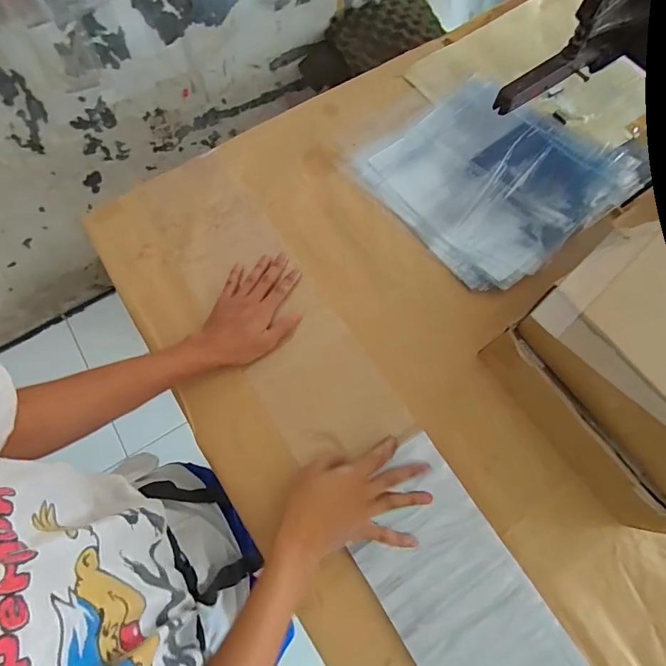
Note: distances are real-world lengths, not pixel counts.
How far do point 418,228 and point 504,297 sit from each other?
154 millimetres

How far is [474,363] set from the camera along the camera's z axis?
0.535 m

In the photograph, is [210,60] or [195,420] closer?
[195,420]

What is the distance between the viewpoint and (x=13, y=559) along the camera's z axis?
0.197m

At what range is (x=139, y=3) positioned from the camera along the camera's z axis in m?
0.841

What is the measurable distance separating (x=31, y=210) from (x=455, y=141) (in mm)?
1097

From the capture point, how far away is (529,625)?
42.3 cm

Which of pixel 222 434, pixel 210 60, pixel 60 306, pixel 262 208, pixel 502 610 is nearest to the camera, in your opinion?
pixel 502 610

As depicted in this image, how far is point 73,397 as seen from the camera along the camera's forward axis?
0.415 meters

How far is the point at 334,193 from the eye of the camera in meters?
0.599

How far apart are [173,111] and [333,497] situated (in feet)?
3.556

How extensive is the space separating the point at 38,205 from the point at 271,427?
1.011 metres

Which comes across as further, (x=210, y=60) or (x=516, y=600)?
(x=210, y=60)

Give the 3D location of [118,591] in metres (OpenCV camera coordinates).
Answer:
(-0.139, 0.168, 0.263)

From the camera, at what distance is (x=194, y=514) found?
1.625 feet

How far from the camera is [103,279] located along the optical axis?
1.456m

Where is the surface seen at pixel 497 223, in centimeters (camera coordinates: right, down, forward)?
(23.1, -15.4, 57.1)

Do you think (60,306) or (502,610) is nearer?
(502,610)

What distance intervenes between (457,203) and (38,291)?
53.83 inches

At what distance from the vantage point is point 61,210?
1.132 meters

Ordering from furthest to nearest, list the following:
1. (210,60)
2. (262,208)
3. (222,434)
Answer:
(210,60) → (262,208) → (222,434)

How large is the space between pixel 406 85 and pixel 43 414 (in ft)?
2.288

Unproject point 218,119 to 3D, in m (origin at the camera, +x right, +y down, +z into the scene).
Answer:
(-0.330, -0.615, 1.167)
